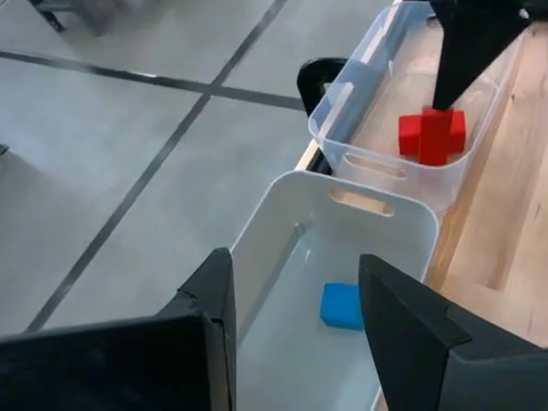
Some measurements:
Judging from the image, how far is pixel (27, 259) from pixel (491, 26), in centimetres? 215.7
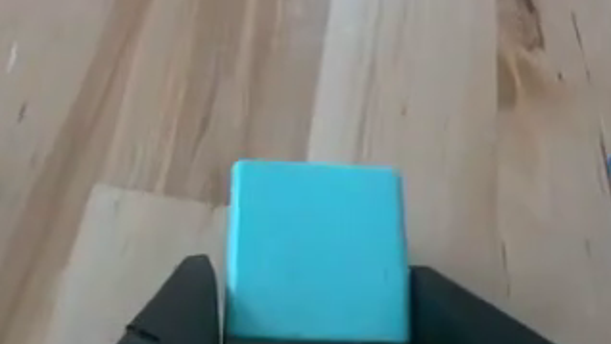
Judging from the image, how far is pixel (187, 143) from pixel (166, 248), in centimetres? 2.5
